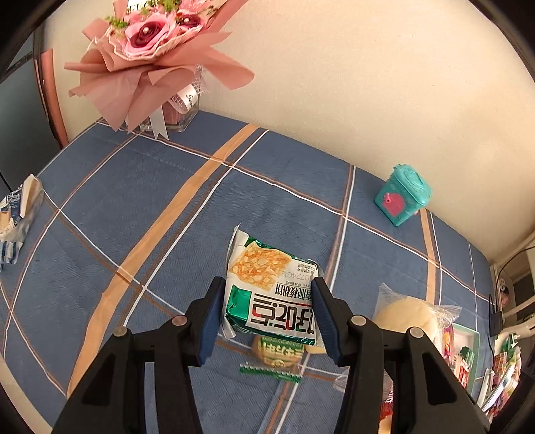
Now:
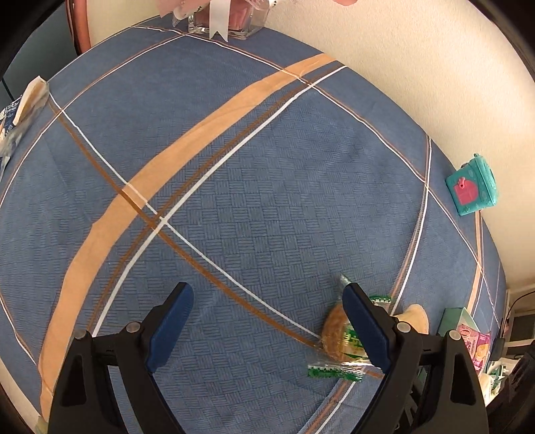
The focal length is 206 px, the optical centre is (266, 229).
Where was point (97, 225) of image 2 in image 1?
[105, 294]
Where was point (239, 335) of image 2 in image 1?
hidden
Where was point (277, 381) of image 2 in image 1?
[230, 382]
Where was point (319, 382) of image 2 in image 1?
[263, 382]
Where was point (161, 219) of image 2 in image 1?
[143, 287]
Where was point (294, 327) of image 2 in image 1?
[233, 343]
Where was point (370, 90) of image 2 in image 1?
[289, 147]
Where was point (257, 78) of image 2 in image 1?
[191, 173]
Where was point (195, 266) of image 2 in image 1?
[166, 312]
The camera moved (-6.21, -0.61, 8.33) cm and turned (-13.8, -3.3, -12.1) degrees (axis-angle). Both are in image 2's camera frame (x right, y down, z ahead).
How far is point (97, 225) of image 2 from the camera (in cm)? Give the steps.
Same point in image 1: (105, 294)
Lens distortion: too large to triangulate
Estimated depth: about 11.3 cm
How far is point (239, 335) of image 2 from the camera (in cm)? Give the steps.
Same point in image 1: hidden, so can't triangulate
Estimated depth: about 12.2 cm
